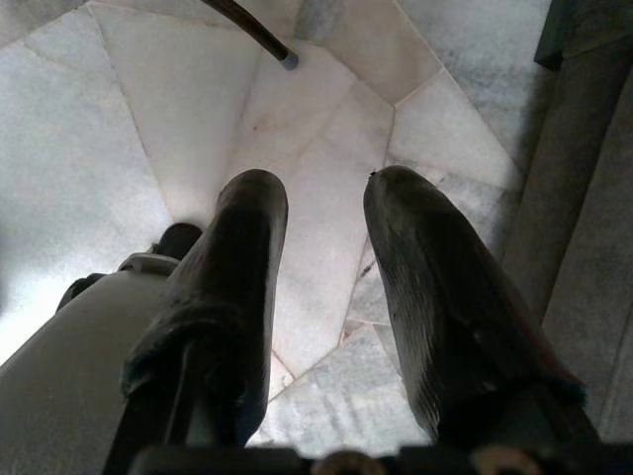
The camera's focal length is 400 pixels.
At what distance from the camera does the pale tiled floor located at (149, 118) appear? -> approx. 23.1 in
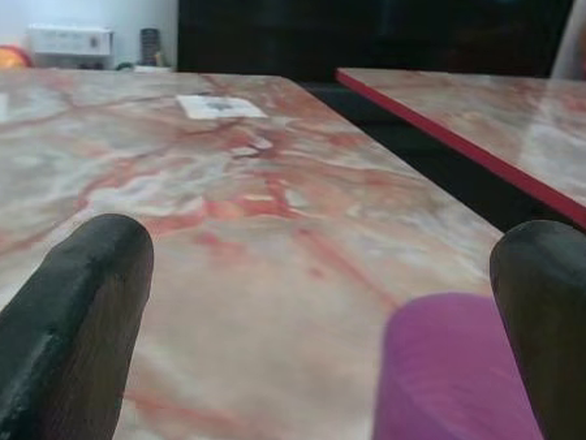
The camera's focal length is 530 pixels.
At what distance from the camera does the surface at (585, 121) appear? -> approx. 30.4 in
